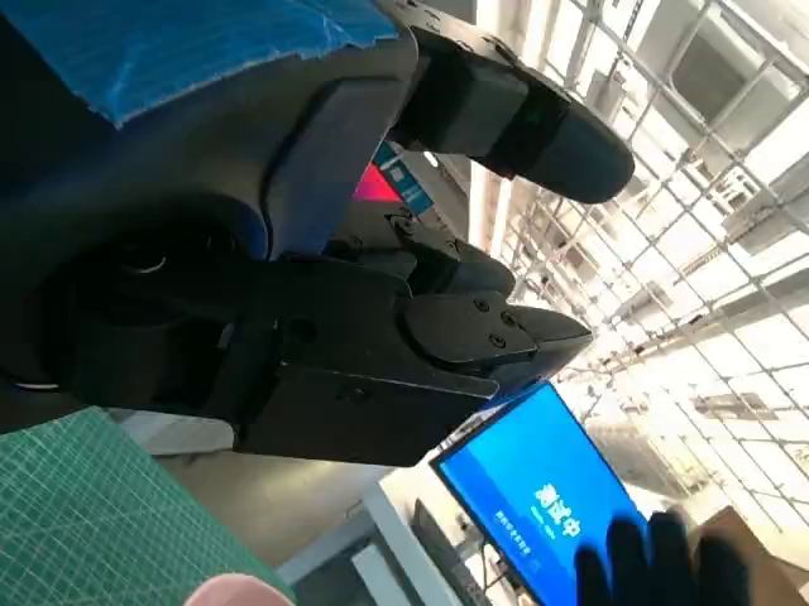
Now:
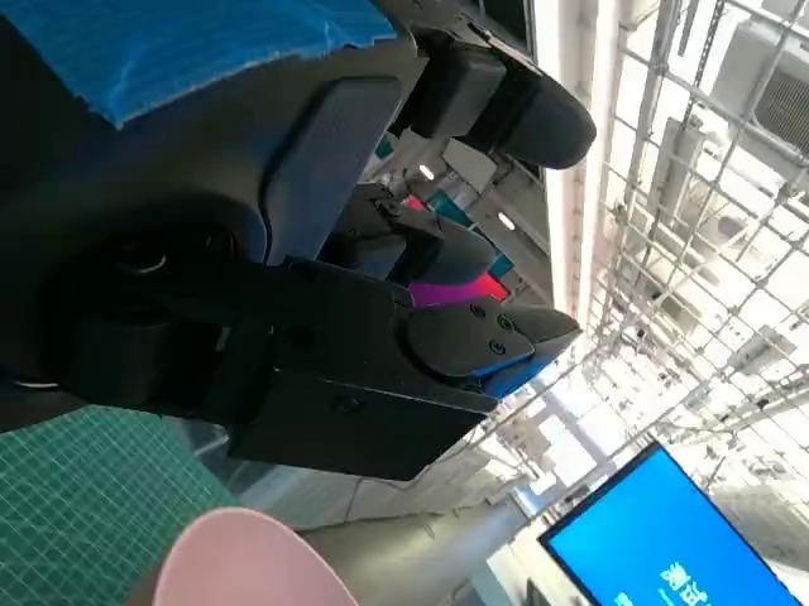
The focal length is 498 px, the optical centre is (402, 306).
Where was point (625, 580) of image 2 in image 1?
[504, 498]
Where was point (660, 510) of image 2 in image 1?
[541, 438]
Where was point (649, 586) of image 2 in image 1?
[523, 504]
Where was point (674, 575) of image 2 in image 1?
[546, 494]
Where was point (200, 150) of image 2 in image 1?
on the gripper
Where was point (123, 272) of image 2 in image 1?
on the gripper
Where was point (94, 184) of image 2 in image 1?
on the gripper
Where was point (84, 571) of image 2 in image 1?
out of view
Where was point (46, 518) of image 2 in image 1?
out of view
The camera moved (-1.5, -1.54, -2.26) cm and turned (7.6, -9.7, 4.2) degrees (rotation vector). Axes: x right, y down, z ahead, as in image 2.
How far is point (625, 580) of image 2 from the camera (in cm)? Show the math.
Match in image 1: (504, 498)
Lens distortion: small
Without the rotation = (504, 498) rotated by (-7.6, 9.7, -4.2) degrees = (624, 580)
Shift in x = 624 − 625 = -1 px, too small to triangulate
Depth ≈ 101.6 cm
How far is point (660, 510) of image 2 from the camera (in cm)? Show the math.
Match in image 1: (541, 438)
Lens distortion: small
Without the rotation = (541, 438) rotated by (-7.6, 9.7, -4.2) degrees = (660, 509)
Shift in y = 509 − 510 = -1 px, too small to triangulate
Depth ≈ 104.8 cm
